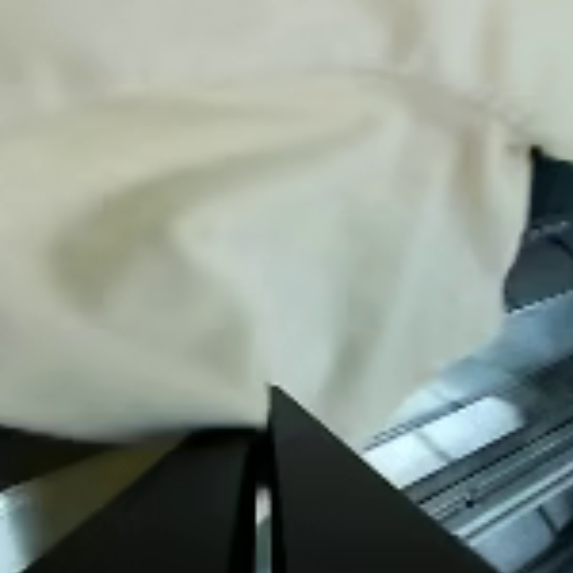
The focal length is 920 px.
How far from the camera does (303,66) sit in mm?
205

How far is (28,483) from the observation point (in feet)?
0.70

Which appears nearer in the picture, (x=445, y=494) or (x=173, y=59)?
(x=173, y=59)

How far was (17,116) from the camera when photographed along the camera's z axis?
0.16 metres

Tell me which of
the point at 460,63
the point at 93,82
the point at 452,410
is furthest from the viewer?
the point at 452,410

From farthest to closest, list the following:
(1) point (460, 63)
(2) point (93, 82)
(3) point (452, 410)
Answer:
(3) point (452, 410)
(1) point (460, 63)
(2) point (93, 82)

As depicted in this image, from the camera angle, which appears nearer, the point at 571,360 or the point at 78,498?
the point at 78,498

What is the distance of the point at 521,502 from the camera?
42.6 cm

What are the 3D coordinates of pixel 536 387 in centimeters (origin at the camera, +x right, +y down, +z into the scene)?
(11.1, 4.5, 41.2)

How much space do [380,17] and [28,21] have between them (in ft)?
0.29

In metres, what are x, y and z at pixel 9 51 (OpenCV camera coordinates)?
(-0.046, -0.039, 0.152)

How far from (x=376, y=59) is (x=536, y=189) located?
163 millimetres

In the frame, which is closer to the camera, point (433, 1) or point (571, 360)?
point (433, 1)

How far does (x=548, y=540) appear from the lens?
0.54 meters

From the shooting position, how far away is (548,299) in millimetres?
369

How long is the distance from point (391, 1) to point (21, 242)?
10.2 centimetres

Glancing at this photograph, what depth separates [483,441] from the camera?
0.40 metres

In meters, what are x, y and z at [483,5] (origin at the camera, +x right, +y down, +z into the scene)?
(0.050, -0.071, 0.233)

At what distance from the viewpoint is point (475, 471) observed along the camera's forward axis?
0.41 m

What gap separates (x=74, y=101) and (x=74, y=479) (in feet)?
0.33

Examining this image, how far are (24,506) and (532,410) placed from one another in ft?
0.89

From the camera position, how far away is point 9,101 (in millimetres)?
159
